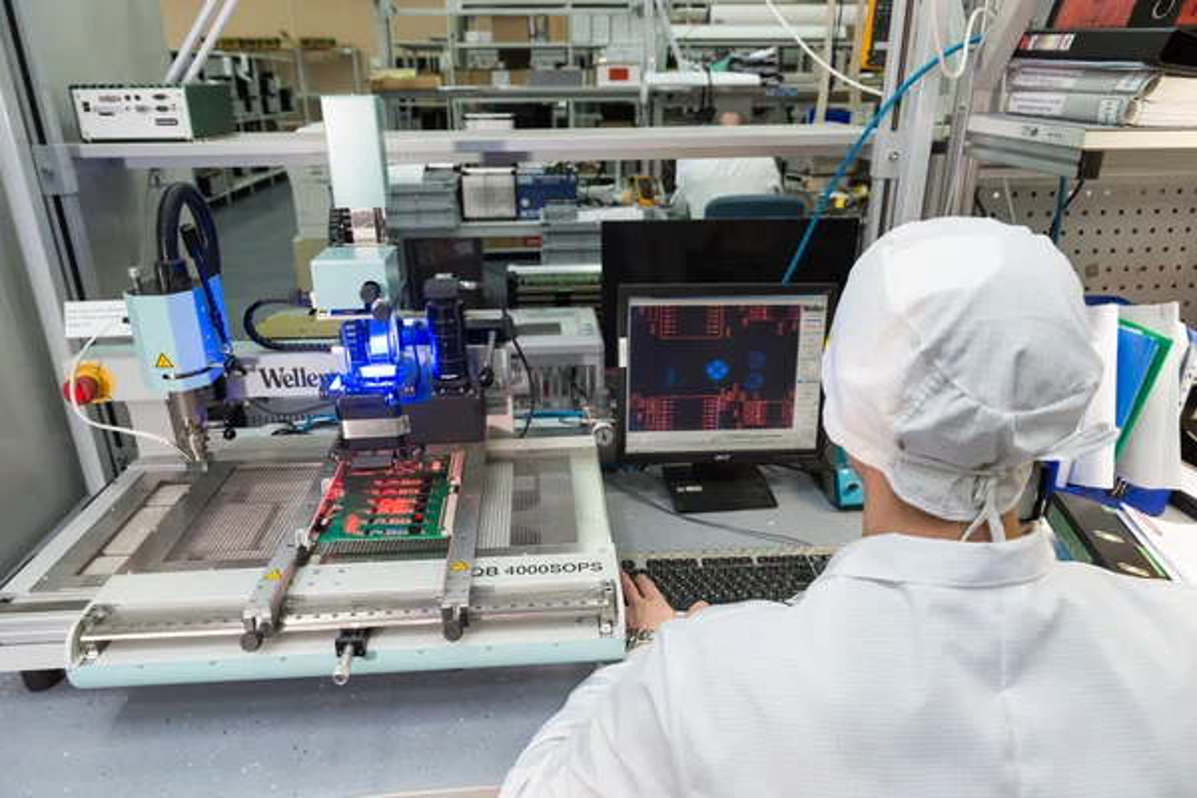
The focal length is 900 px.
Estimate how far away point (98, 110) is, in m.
1.343
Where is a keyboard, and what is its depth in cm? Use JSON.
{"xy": [731, 573], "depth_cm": 127.0}
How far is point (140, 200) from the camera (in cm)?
159.1
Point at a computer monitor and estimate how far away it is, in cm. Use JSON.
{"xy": [719, 256], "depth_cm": 166.3}
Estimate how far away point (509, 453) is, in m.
1.375
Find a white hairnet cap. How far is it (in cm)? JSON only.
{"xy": [960, 364], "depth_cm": 77.0}
